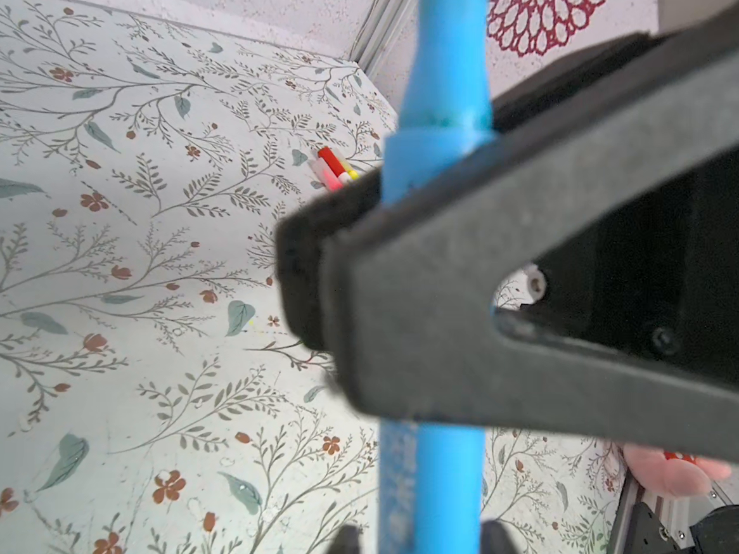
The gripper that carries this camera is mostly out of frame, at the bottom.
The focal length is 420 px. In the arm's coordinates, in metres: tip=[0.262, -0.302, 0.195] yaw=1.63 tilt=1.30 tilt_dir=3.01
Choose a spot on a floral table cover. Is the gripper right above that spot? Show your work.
Floral table cover: pixel (116, 459)
Where the gripper would land: (421, 547)
Gap right in the image ~ -0.067 m
Gap up in the image ~ 0.078 m
Image right, in the arm's axes = (cos(yaw), sin(yaw)) = (cos(1.63), sin(1.63)) = (-0.059, 0.998)
Image up, in the arm's axes = (-sin(yaw), cos(yaw)) = (-0.998, -0.059)
Move = gap right * image right + gap up * image up = -0.067 * (-0.059, 0.998) + 0.078 * (-0.998, -0.059) = (-0.074, -0.071) m
Target = tip + move = (0.262, -0.302) + (-0.074, -0.071) = (0.188, -0.373) m
Length of the move = sqrt((-0.074)**2 + (-0.071)**2) = 0.103 m
Lined up (within 0.02 m)? 0.103 >= 0.02, so no
